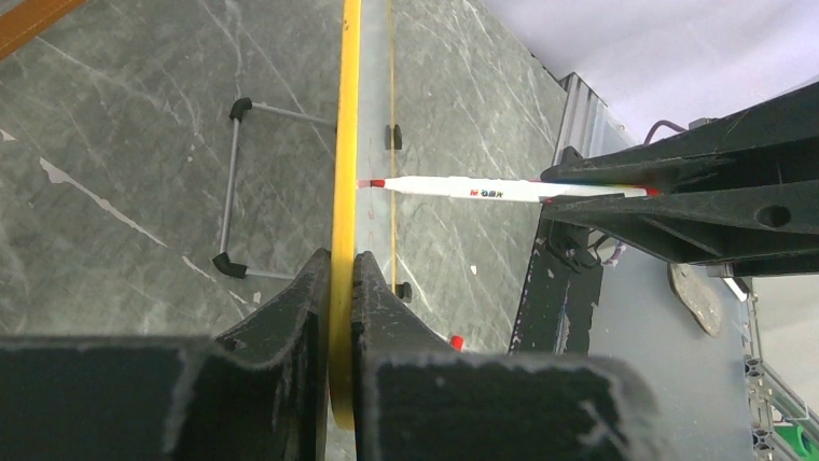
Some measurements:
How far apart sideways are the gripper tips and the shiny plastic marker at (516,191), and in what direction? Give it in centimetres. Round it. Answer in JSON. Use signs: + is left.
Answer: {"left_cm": -7}
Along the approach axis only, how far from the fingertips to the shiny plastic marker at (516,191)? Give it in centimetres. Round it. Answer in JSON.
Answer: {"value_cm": 5}
